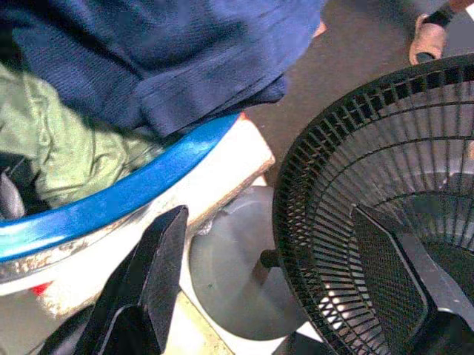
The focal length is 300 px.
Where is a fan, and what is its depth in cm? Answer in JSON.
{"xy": [374, 199], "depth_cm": 24.8}
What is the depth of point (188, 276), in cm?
65.8
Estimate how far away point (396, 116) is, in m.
0.211
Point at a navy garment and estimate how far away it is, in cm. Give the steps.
Pixel: (164, 66)
Edge pixels: (28, 68), (287, 68)
Size in the image = 287 - 28 = 259 px
True size ~ 11.3 cm
Depth = focal length * true size / size in the image = 300 * 11.3 / 259 = 13.1 cm
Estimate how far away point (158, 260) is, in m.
0.081
